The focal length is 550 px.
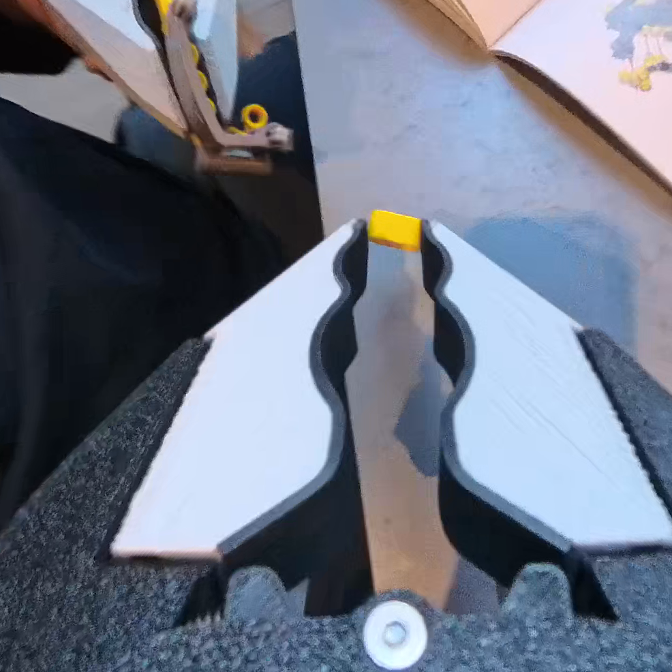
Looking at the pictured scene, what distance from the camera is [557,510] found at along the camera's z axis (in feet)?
0.22

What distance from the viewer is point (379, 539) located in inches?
6.41

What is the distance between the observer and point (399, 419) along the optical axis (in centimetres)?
16.5

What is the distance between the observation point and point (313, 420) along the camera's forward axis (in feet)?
0.27

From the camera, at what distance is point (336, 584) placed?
0.17m

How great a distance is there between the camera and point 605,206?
0.15 metres

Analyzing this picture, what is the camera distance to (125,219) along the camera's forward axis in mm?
236
